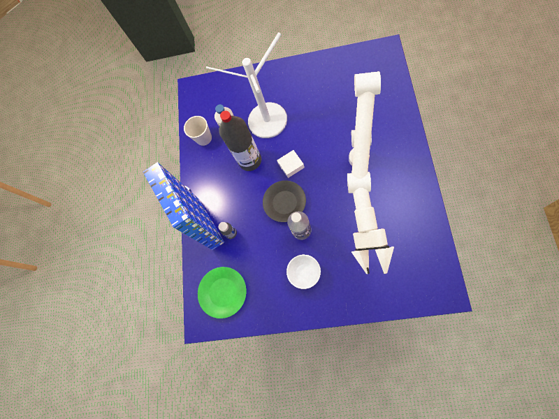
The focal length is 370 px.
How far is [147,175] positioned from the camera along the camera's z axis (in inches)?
40.84

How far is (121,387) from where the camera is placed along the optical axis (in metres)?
1.820

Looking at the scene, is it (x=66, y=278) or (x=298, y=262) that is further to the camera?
(x=66, y=278)

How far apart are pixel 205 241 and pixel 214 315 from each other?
245mm

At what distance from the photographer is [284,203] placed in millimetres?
1285

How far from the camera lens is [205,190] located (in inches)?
53.28

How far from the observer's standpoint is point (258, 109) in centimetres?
140.4

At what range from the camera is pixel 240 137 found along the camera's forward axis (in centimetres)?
112.7

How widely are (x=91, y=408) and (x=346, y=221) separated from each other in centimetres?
159.9

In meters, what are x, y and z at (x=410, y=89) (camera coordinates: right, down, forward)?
(0.479, -0.438, 1.343)

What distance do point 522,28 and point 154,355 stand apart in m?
2.653

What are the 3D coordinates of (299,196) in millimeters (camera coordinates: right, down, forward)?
(69, -45, 1277)

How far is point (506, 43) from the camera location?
204.6cm

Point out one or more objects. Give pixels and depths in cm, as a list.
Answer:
- plate [284, 200]: 128.8 cm
- bottle [240, 141]: 114.0 cm
- cup [197, 129]: 140.5 cm

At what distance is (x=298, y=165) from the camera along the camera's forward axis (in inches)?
50.78

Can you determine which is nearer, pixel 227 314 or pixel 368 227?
pixel 368 227

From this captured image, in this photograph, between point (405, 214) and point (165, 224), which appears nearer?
point (405, 214)

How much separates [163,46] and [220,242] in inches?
63.94
